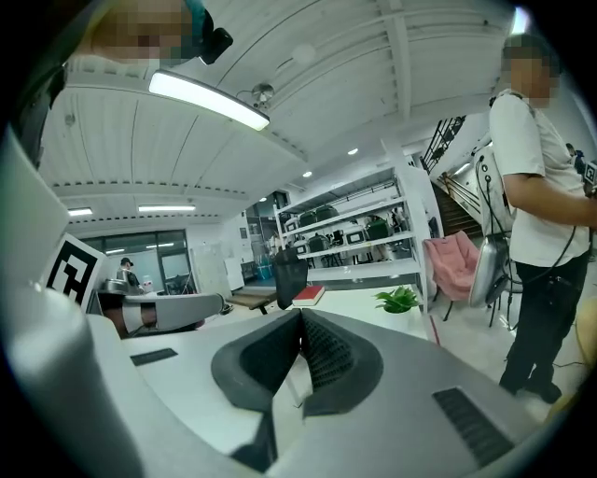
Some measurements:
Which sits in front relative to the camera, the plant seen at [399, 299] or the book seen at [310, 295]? plant
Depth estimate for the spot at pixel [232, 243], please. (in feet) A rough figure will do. 17
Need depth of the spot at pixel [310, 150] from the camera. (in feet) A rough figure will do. 8
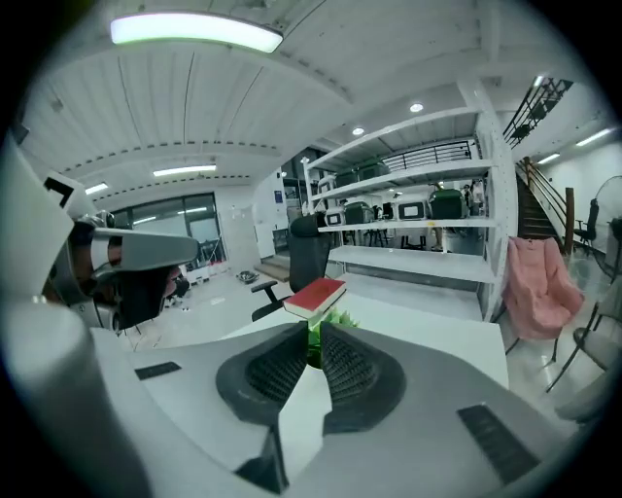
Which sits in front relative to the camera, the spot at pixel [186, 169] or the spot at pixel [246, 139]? spot at pixel [186, 169]
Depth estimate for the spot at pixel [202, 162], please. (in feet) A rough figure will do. 9
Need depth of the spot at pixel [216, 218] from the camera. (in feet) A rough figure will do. 14
